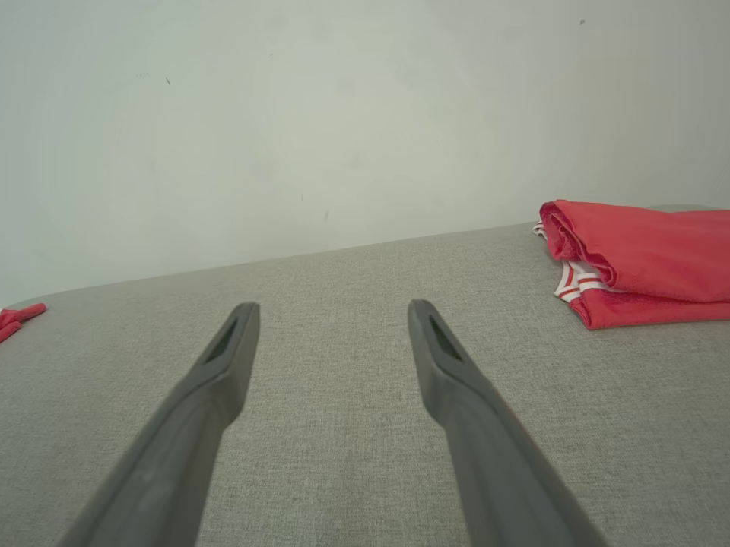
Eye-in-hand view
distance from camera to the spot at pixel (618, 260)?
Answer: Maybe 27.2 cm.
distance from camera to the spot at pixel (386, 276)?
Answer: Maybe 37.5 cm.
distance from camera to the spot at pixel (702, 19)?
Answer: Maybe 47.4 cm.
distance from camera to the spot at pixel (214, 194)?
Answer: Maybe 61.9 cm.
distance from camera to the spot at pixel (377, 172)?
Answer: Maybe 58.5 cm.
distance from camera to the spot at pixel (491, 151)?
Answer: Maybe 56.1 cm.
